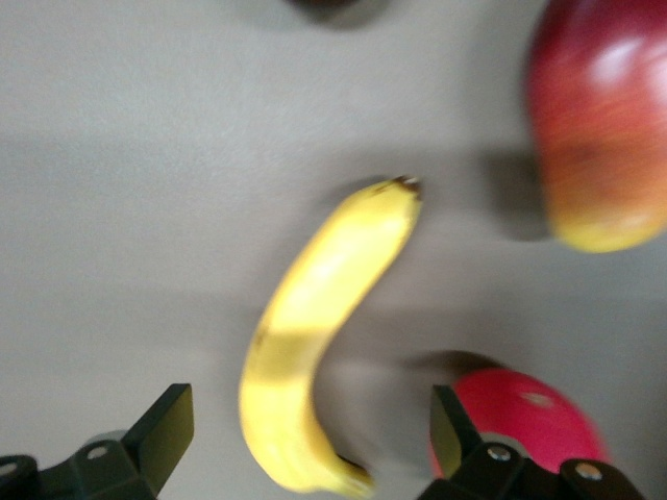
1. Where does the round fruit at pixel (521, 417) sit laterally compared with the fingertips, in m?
0.092 to the right
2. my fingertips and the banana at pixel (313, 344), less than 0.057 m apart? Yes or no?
Yes
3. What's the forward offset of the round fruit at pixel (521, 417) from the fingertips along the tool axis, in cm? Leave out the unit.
1.3
